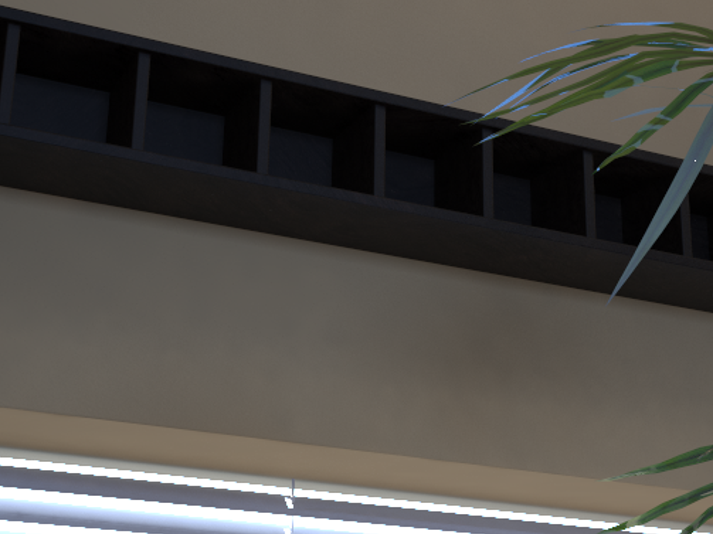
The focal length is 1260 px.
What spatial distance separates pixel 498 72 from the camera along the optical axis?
256cm

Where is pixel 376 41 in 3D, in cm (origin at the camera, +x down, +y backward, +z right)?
(-43, -245, 4)

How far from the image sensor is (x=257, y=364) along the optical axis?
2143 mm

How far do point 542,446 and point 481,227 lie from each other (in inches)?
18.0

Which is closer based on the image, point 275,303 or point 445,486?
point 275,303

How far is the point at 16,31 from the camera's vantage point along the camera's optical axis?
6.22 feet

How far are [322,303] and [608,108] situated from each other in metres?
0.82

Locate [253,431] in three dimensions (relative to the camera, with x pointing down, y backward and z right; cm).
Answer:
(28, -210, -17)

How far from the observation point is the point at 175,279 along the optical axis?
2.12 meters

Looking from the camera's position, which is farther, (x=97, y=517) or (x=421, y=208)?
(x=97, y=517)

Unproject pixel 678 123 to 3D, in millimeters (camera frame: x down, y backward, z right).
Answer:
(-300, -2741, 671)

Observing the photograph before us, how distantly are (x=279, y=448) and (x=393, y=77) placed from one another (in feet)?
2.47

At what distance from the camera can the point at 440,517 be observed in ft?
8.66

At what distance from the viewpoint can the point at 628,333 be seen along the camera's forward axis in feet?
8.28

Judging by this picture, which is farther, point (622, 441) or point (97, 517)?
point (622, 441)

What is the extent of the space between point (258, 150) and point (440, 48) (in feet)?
2.05

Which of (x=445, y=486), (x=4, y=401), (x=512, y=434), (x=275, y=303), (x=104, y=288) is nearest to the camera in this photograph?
(x=4, y=401)

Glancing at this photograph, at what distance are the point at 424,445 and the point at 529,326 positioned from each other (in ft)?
1.11

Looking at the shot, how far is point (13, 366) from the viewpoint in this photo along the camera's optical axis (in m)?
1.95

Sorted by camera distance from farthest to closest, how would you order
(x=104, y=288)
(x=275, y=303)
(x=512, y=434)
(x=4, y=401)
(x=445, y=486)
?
(x=445, y=486)
(x=512, y=434)
(x=275, y=303)
(x=104, y=288)
(x=4, y=401)

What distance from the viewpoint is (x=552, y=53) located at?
264cm

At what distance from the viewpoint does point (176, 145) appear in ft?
7.07

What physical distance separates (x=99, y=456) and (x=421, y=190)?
78cm
